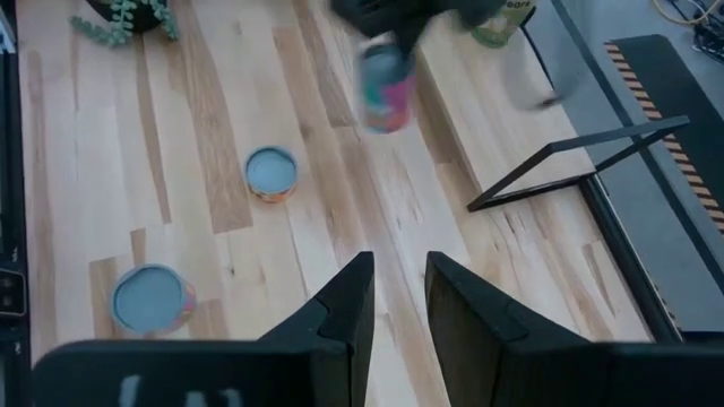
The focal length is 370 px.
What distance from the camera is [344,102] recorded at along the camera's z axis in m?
0.544

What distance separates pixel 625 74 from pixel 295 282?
2.372m

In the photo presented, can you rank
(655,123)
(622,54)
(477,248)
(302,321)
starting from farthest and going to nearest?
(622,54)
(477,248)
(655,123)
(302,321)

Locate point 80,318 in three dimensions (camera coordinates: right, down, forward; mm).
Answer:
(-303, 120, 379)

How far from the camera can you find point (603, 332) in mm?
499

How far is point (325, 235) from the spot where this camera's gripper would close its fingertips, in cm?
36.4

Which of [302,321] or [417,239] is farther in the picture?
[417,239]

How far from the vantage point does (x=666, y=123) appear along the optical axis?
0.409 m

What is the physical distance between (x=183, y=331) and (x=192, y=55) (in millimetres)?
376

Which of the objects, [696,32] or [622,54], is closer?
[622,54]

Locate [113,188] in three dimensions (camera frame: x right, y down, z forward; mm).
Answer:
(-305, -19, 433)

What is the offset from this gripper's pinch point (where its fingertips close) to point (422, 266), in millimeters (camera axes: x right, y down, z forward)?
(59, 63, 371)

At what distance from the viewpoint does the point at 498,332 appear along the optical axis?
2.42 inches

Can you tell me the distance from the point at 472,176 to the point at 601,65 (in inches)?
81.31

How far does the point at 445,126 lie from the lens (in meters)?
0.566

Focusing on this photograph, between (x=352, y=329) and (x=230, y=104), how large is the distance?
0.506m

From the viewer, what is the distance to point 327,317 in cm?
6.5

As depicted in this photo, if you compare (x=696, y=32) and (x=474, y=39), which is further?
(x=696, y=32)

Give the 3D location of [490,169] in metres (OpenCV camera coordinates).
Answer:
(0.166, -0.048, 0.500)

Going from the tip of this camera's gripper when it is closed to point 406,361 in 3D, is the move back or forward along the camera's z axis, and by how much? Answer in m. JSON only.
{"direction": "forward", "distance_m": 0.324}

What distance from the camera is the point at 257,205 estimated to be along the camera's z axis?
46.3cm

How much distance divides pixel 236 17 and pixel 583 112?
6.094 feet

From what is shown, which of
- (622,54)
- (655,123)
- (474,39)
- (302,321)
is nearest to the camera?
(302,321)

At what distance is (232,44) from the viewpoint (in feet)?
1.772

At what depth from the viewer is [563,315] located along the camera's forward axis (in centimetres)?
49.7

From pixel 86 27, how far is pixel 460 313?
24.89 inches

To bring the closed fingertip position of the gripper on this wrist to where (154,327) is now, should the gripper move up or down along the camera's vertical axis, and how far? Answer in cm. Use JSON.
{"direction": "down", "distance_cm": 10.0}
